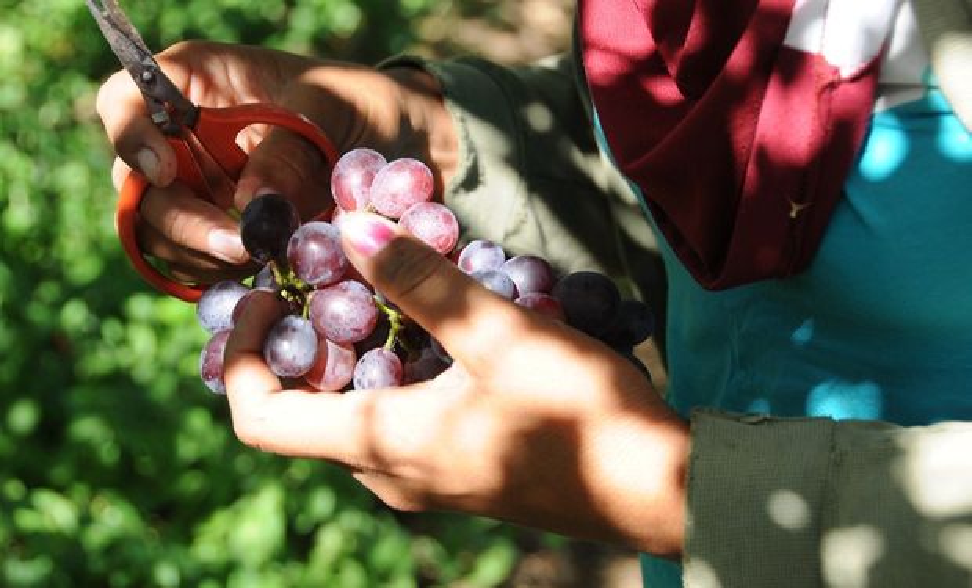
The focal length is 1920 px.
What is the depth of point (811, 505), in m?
0.579
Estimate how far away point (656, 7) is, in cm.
63.8
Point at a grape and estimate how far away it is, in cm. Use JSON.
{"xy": [268, 228], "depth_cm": 65.2}
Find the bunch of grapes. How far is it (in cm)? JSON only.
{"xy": [359, 314], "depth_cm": 63.6}
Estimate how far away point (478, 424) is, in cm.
61.0
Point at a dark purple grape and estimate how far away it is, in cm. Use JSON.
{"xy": [344, 311], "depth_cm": 63.4}
